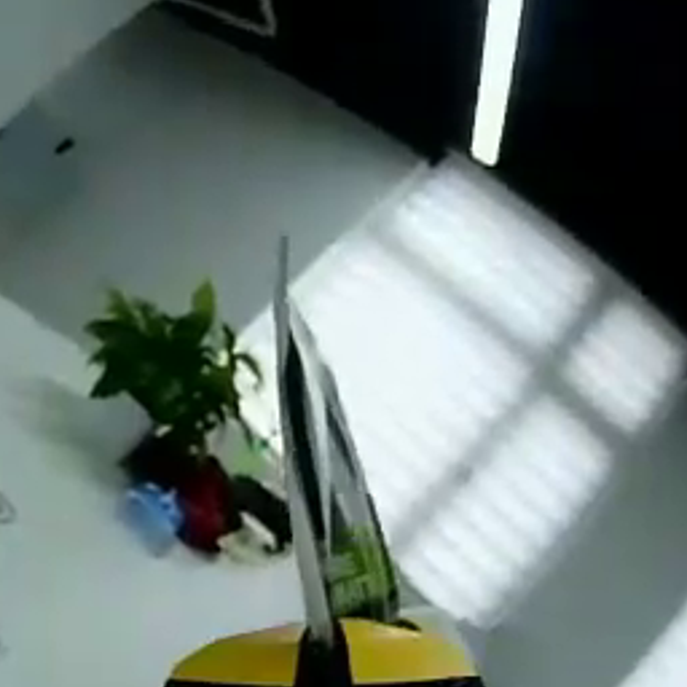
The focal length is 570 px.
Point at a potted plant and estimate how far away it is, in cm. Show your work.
Pixel: (181, 366)
Edges: (137, 299), (209, 452)
Apparent size = √((209 - 137)² + (452 - 299)²) = 169 px
Actual size ≈ 34.0 cm
Distance from the camera = focal length · actual size / apparent size = 570 · 34.0 / 169 = 114.7 cm
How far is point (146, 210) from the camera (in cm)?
275.5
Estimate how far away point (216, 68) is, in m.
2.99
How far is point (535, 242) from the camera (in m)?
2.51
